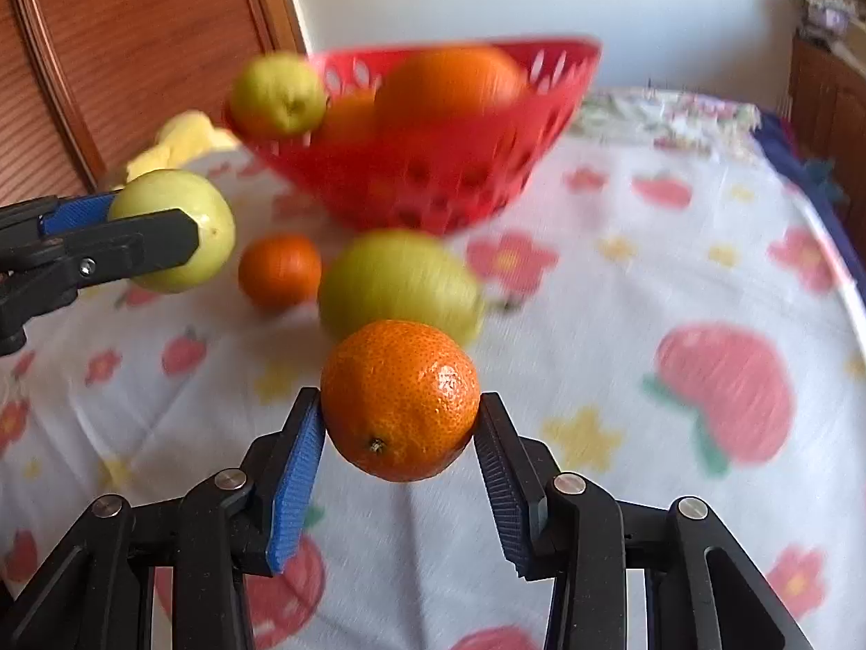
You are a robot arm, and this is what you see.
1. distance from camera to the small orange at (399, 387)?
about 4.0 inches
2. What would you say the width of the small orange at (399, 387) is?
about 1.6 inches
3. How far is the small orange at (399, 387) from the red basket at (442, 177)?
about 4.8 inches
